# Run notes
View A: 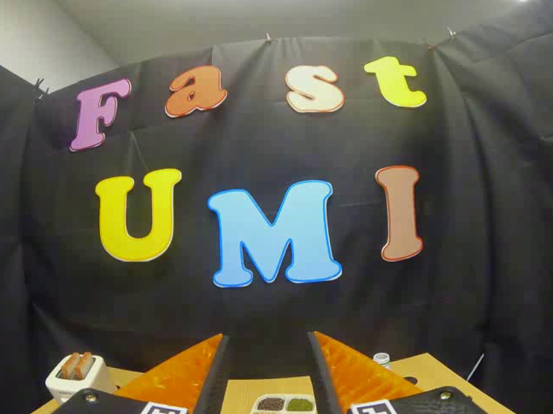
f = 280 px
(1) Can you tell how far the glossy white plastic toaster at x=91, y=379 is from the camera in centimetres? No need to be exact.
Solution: ~36 cm
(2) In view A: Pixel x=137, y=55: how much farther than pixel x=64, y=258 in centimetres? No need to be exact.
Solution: ~67 cm
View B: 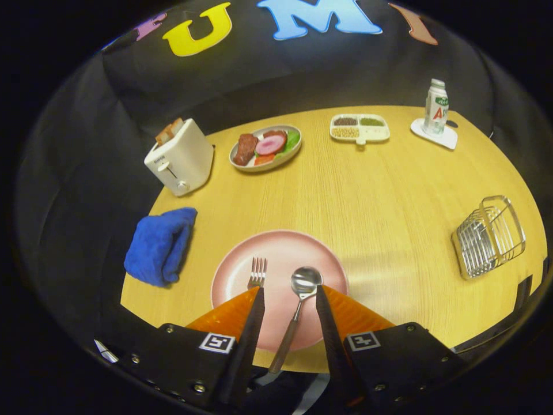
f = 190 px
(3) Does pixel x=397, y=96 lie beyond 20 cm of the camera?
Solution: yes
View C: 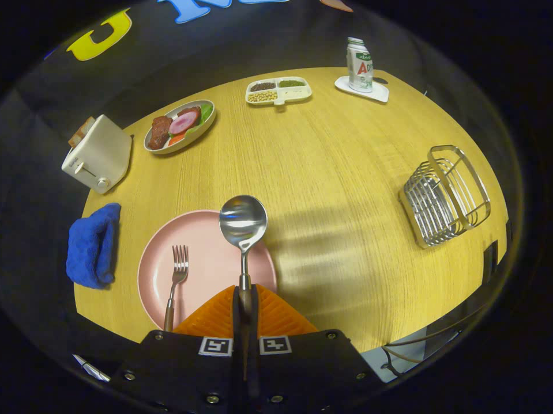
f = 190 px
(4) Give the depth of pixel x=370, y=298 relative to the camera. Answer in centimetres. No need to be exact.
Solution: ~17 cm
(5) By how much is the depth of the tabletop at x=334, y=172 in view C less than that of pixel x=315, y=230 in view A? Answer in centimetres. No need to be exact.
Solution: 43 cm
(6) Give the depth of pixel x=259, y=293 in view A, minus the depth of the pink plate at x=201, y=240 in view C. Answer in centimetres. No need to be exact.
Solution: 45 cm
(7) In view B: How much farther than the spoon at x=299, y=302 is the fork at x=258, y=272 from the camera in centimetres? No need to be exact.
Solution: ~5 cm
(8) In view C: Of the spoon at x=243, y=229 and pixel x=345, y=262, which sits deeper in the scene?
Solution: pixel x=345, y=262
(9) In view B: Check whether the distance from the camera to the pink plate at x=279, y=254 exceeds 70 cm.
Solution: no
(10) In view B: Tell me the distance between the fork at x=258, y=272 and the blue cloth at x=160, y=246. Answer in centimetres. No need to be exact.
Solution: ~19 cm
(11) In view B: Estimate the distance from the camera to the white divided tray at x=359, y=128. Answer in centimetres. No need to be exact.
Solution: ~42 cm
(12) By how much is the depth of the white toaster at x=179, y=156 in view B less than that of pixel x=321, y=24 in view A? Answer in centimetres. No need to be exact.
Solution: 84 cm
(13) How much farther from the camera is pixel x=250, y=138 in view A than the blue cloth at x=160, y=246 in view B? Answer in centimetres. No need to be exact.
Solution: 45 cm
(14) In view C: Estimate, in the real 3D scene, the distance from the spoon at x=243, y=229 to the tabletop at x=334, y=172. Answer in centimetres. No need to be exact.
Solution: ~19 cm
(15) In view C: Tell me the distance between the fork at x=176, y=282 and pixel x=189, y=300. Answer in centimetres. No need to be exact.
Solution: ~3 cm
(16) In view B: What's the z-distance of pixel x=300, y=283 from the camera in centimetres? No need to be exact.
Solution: ~24 cm
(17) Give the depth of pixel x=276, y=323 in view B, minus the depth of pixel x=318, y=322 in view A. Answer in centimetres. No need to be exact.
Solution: -47 cm
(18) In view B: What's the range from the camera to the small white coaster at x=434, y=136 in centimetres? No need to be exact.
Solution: ~32 cm
